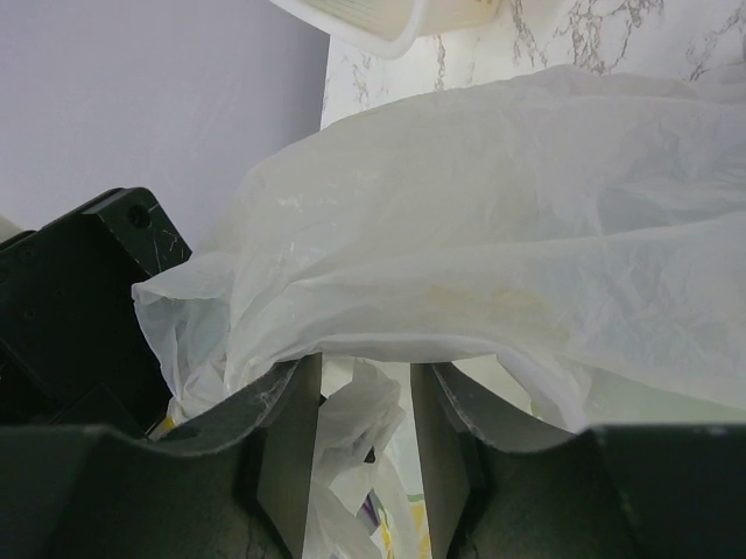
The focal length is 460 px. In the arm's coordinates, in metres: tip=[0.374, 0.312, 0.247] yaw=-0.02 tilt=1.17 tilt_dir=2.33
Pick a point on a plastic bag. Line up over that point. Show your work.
Plastic bag: pixel (389, 218)
Where the gripper would land: (365, 344)
Offset right in the picture ≈ 0.002 m
Offset up in the picture ≈ 0.041 m
Picture right, in the arm's axes = (cos(yaw), sin(yaw)) = (cos(-0.02), sin(-0.02)) = (1.000, -0.020)
Picture up, in the arm's axes = (-sin(yaw), cos(yaw)) = (0.020, 1.000)
Move = offset right * picture right + offset up * picture up = 0.002 * (1.000, -0.020) + 0.041 * (0.020, 1.000) = (0.003, 0.041) m
Target = tip + move = (0.374, 0.312) + (0.003, 0.041) = (0.377, 0.353) m
Distance to move = sqrt(0.003^2 + 0.041^2) = 0.041 m
Lined up already (within 0.02 m)? 0.041 >= 0.02, so no
